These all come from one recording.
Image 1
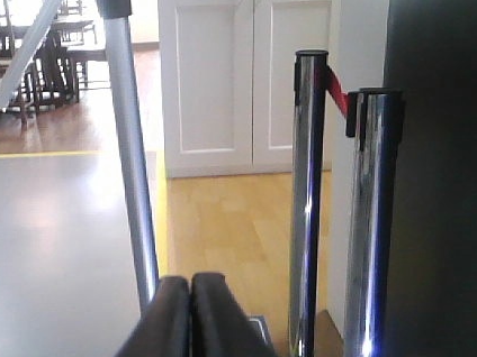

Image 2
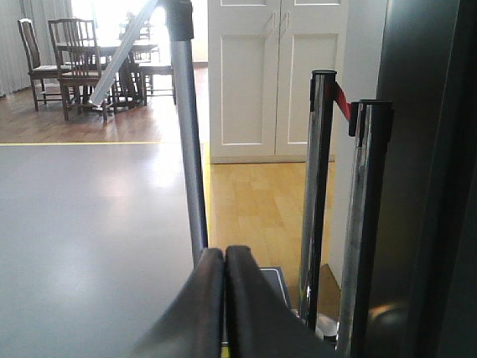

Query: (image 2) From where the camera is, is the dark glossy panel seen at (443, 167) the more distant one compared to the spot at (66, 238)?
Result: No
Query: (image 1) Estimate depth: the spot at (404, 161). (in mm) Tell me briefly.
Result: It's 1018 mm away.
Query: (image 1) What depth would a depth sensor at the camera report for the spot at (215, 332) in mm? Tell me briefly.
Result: 92 mm or so.
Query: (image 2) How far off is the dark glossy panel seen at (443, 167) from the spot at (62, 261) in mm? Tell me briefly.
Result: Roughly 1776 mm.
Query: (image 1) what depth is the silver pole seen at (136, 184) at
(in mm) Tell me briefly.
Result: 501 mm, roughly.
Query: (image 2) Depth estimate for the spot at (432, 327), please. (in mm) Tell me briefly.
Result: Depth: 320 mm.
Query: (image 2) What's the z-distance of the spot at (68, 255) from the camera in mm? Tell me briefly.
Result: Depth: 1830 mm.
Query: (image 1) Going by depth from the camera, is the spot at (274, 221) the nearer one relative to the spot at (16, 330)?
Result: No
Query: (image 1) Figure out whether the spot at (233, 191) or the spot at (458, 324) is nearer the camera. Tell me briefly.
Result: That would be the spot at (458, 324).
